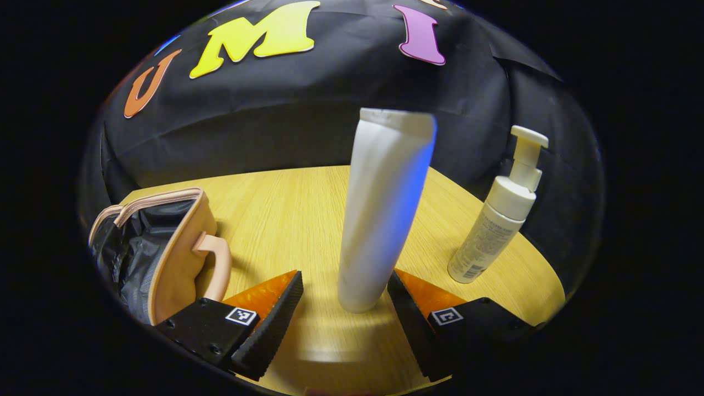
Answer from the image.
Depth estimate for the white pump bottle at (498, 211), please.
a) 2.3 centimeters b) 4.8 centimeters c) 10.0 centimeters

c

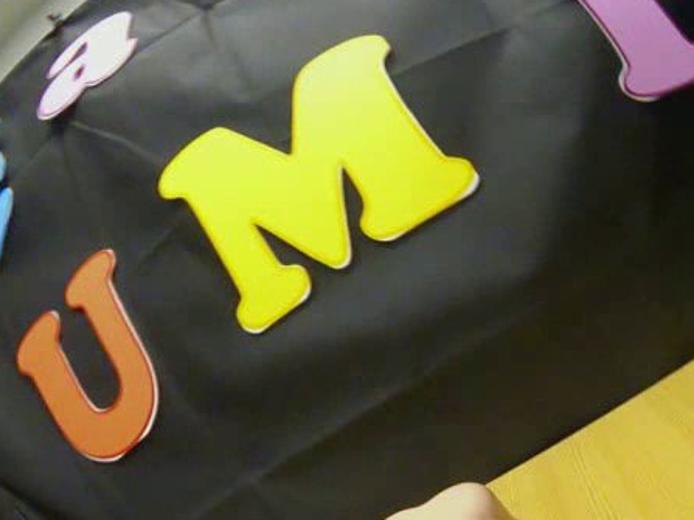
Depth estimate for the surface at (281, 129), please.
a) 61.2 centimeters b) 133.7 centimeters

a

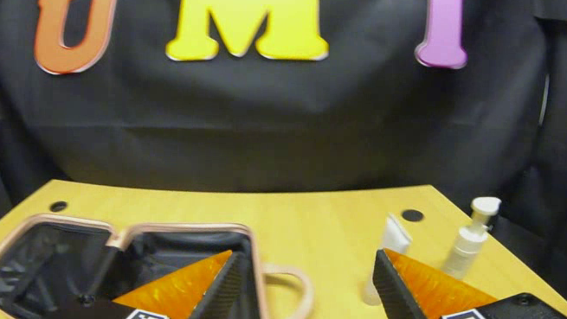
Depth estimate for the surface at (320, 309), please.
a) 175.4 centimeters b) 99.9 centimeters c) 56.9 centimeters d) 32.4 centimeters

d

